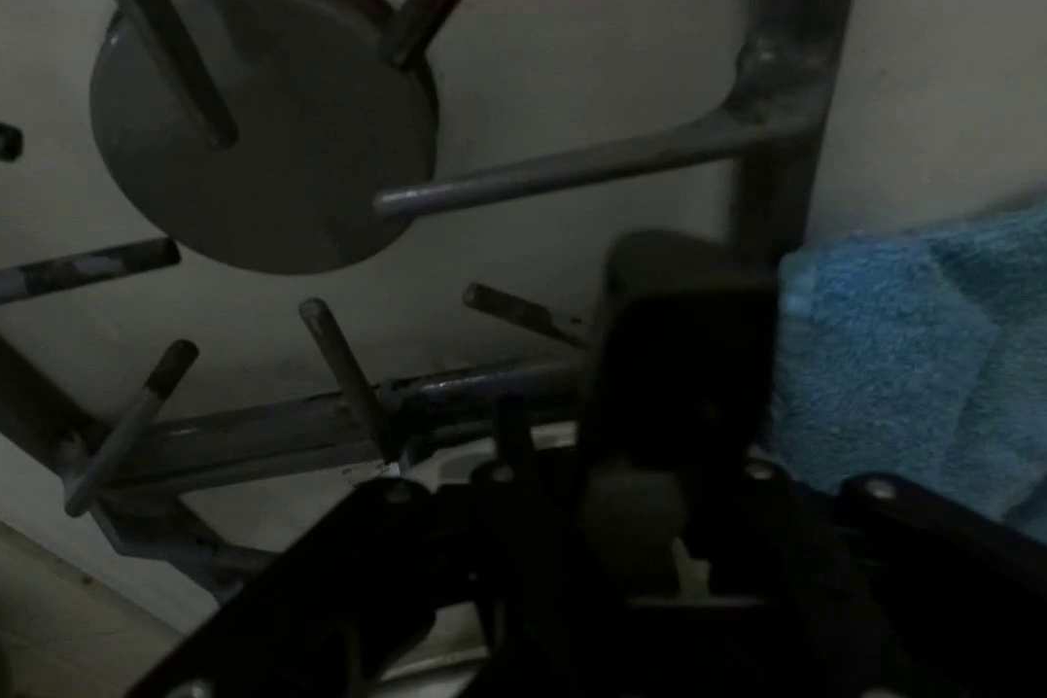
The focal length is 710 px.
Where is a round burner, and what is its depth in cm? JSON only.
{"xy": [260, 203], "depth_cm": 18.7}
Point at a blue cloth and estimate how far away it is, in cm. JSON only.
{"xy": [929, 393], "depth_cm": 22.4}
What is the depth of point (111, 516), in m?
0.279
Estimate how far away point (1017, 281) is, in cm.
20.5
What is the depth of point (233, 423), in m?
0.255
